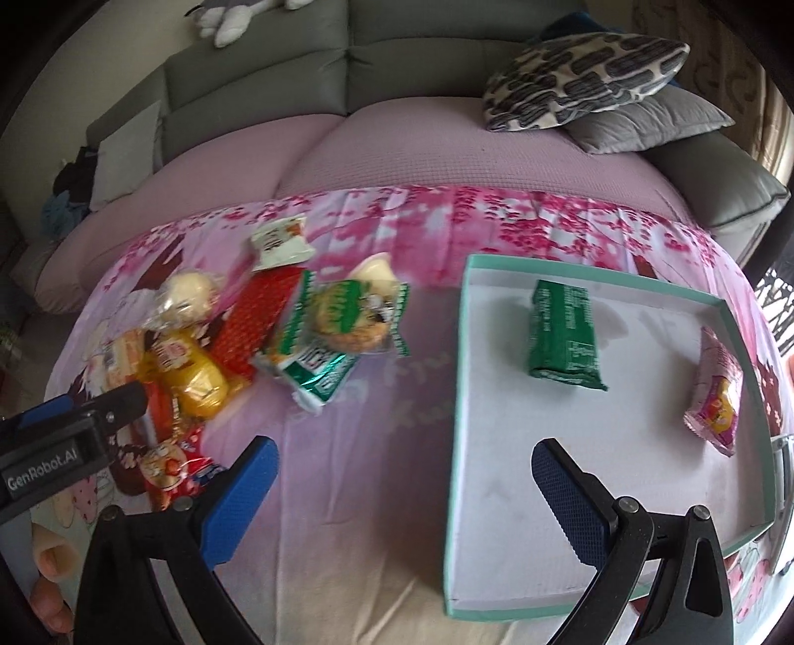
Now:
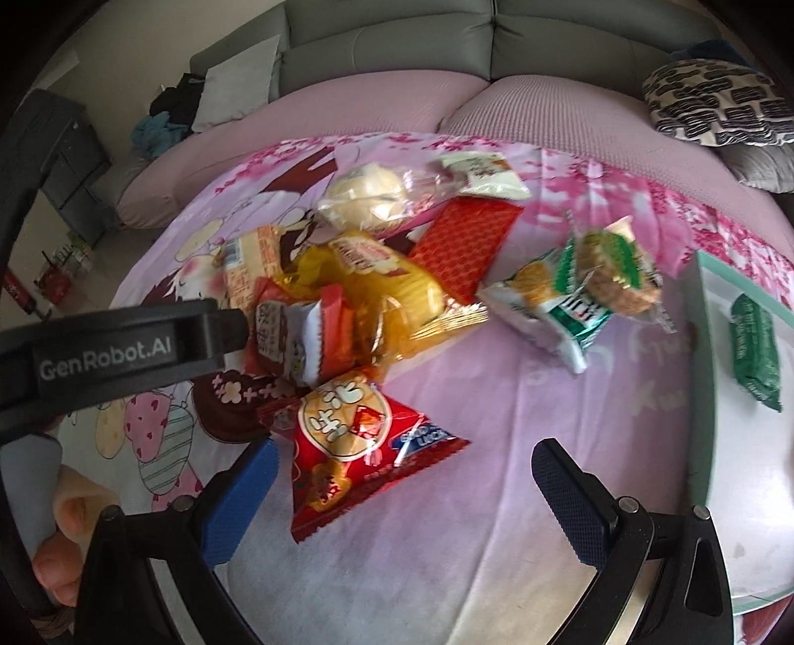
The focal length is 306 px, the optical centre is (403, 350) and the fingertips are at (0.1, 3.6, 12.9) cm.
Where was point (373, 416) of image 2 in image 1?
[175, 462]
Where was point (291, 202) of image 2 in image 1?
[150, 299]
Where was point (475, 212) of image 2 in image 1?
[265, 285]
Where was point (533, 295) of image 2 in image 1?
[275, 357]
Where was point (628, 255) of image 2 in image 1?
[355, 298]
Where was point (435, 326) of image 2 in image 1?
[215, 396]
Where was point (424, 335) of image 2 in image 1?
[207, 404]
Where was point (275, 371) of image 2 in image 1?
[144, 441]
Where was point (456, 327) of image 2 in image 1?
[239, 390]
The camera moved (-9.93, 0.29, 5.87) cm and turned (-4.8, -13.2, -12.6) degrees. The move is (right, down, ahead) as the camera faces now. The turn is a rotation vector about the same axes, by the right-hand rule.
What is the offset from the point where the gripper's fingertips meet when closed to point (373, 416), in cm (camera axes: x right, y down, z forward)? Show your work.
In image 1: (175, 462)
Lens distortion: too large to triangulate
Depth by eye ≈ 10.8 cm
Right of the camera = (x − centre x) × depth / focal length = (373 − 403) × 10.8 / 306 = -1.1 cm
Down from the camera = (y − centre y) × depth / focal length = (416 − 350) × 10.8 / 306 = 2.3 cm
Offset = (right, down, depth) − fingertips = (-1.1, 2.3, 10.8) − (0.1, 3.6, 12.9) = (-1.2, -1.3, -2.1) cm
Between the fingers? maybe
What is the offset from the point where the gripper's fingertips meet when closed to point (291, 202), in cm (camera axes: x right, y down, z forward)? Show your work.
In image 1: (150, 299)
Lens distortion: too large to triangulate
Depth by eye ≈ 25.6 cm
Right of the camera ≈ -10.8 cm
Down from the camera ≈ -14.3 cm
Offset = (right, down, depth) − fingertips = (-10.8, -14.3, 25.6) − (0.1, 3.6, 12.9) = (-10.9, -17.9, 12.7) cm
Between the fingers? no
